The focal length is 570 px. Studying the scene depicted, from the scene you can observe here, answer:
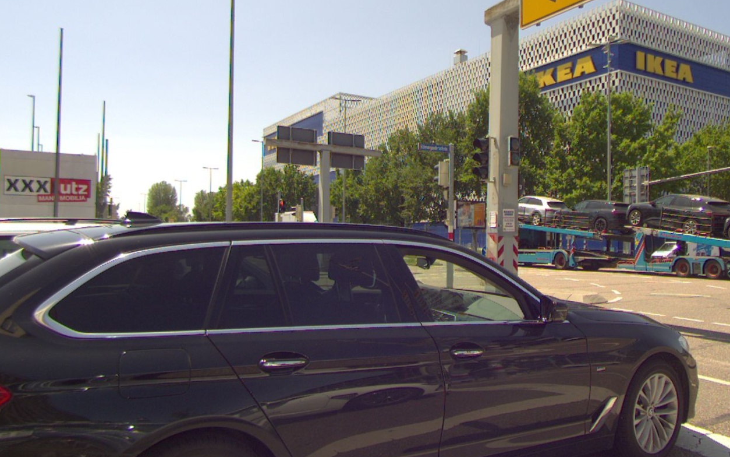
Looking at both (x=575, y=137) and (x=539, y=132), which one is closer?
(x=575, y=137)

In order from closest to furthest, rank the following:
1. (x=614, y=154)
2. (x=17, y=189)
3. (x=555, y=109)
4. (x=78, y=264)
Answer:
(x=78, y=264)
(x=17, y=189)
(x=614, y=154)
(x=555, y=109)

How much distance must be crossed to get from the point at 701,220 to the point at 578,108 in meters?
36.7

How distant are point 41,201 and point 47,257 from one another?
3532cm

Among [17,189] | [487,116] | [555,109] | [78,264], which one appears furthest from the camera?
[555,109]

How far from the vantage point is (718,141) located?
51582 millimetres

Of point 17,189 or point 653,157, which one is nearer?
point 17,189

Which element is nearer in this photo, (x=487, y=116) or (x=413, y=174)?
(x=487, y=116)

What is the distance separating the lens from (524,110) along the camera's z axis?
62.1 meters

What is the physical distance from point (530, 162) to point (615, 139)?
792 cm

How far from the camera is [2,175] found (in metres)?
32.2

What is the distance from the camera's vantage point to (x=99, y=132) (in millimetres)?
44073

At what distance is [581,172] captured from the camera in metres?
52.2

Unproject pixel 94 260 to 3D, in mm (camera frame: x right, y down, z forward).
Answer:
(-1059, 119, 2237)

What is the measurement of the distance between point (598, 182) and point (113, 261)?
173 ft

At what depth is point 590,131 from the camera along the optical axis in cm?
5130

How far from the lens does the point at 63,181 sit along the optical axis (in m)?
33.5

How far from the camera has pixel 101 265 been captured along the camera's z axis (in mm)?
2205

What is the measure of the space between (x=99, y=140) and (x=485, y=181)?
40169mm

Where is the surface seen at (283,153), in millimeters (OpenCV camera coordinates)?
(-3946, -3525, 27824)

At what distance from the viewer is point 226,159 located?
23.2 m

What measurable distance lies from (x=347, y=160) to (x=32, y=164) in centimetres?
1848

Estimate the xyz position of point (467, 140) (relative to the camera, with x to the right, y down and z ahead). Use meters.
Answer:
(12.02, -9.89, 66.99)
